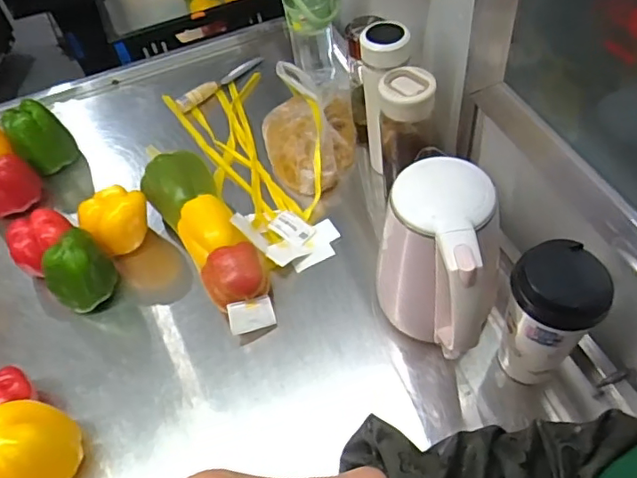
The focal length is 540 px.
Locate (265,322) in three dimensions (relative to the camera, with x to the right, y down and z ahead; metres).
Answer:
(-0.067, 0.108, 0.704)

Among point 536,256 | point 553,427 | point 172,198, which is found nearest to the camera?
point 553,427

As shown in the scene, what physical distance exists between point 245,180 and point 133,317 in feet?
0.89

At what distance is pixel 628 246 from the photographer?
1.688ft

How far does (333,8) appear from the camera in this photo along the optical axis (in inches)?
36.74

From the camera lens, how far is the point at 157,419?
2.170 ft

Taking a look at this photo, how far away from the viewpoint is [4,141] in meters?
0.93

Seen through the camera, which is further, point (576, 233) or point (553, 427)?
point (576, 233)

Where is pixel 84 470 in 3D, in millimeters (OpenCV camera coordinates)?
(-269, 267, 642)

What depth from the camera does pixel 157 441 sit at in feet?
2.11

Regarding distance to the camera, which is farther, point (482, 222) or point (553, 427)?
point (482, 222)

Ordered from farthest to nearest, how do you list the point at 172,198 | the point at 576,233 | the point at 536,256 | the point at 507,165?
the point at 172,198
the point at 507,165
the point at 576,233
the point at 536,256

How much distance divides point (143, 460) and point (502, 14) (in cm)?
63.2

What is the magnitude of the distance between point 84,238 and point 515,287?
0.54m

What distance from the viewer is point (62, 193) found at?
98.1 centimetres

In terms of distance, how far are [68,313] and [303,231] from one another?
34.7cm

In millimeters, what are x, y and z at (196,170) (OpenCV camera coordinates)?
(-174, -98, 784)

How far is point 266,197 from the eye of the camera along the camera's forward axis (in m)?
0.86

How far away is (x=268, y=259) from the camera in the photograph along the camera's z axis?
0.74 metres

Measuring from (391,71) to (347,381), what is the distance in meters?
0.39

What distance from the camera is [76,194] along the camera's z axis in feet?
3.25

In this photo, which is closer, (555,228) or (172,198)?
(555,228)

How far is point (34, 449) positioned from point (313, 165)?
1.657ft
